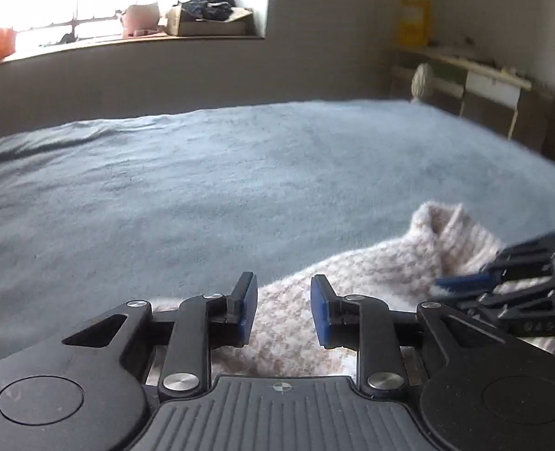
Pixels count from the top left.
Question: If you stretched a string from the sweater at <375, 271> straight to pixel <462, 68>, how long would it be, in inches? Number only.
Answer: 58.9

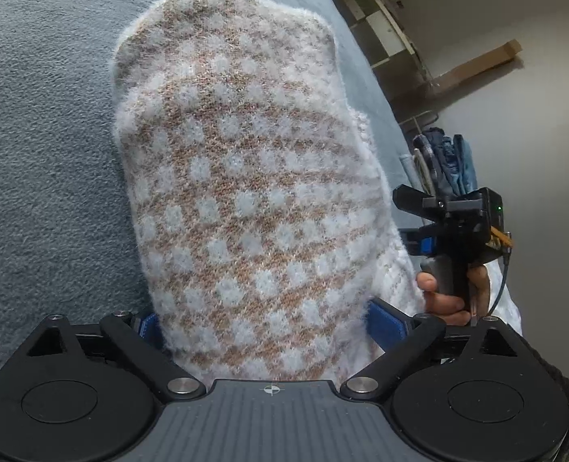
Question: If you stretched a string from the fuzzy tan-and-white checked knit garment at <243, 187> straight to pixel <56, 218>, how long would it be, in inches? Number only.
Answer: 3.0

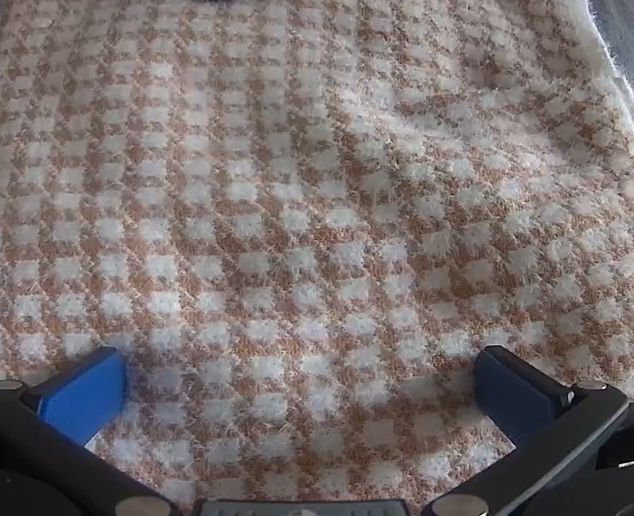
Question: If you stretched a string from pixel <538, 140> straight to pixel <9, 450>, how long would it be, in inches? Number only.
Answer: 7.5

